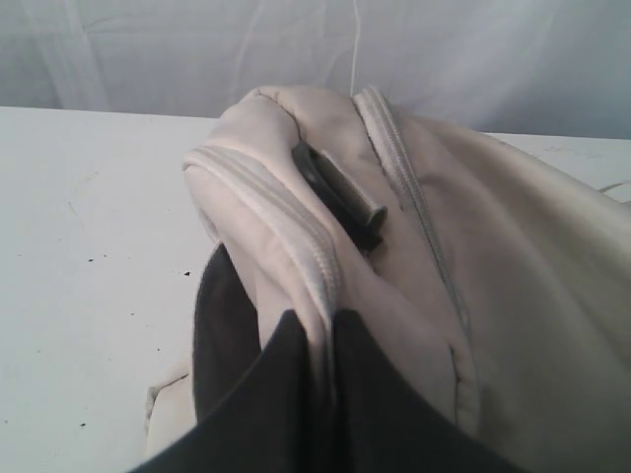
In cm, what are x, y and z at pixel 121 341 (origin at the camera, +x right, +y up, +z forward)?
(-14.4, -9.5, 36.7)

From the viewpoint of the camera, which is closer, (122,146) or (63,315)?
(63,315)

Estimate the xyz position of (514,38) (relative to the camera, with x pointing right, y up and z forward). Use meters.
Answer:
(0.229, 0.202, 0.561)

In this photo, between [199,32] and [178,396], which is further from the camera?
[199,32]

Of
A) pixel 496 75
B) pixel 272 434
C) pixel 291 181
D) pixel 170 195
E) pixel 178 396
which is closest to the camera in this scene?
pixel 272 434

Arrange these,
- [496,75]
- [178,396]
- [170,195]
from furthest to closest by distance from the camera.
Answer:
[496,75] → [170,195] → [178,396]

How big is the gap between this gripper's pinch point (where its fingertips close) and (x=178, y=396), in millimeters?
250

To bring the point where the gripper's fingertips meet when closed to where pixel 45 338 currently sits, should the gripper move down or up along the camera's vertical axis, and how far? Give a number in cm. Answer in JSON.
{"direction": "down", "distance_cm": 6.0}

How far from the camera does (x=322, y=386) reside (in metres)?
0.096

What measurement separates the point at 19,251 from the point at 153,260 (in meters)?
0.113

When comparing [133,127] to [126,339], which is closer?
[126,339]

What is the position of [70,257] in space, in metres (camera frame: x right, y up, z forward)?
(-0.210, -0.037, 0.422)

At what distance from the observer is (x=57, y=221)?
0.452 metres

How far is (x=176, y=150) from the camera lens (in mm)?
546

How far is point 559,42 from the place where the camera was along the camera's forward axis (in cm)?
56.5

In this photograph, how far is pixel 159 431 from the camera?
0.318m

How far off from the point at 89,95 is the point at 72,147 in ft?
0.310

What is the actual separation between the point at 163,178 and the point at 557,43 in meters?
0.470

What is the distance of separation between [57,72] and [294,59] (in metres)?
0.276

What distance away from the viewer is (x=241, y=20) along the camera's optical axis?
0.536 metres

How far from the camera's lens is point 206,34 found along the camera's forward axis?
54.6 centimetres

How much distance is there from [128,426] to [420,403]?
30.0 centimetres

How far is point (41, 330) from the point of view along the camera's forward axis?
0.368 meters

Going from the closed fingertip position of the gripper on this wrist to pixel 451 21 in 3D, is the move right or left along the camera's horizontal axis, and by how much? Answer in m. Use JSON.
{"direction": "right", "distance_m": 0.151}

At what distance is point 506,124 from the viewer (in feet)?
2.118

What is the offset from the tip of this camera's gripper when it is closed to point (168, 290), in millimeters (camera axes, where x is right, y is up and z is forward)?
(-123, -31, 285)

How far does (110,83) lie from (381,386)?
0.594 meters
